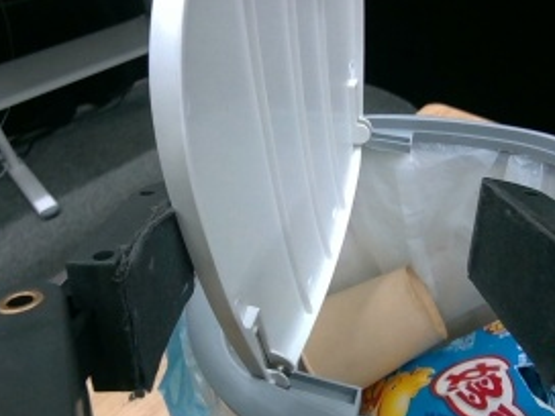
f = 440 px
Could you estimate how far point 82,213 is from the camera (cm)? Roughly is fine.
It's about 162 cm away.
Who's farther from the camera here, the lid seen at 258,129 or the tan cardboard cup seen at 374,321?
The tan cardboard cup is further.
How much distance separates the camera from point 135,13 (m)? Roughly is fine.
2.13 m or so.
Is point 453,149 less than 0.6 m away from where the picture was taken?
Yes.
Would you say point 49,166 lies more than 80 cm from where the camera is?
Yes.
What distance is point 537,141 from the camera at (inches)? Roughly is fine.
The camera is 9 in from point 537,141.
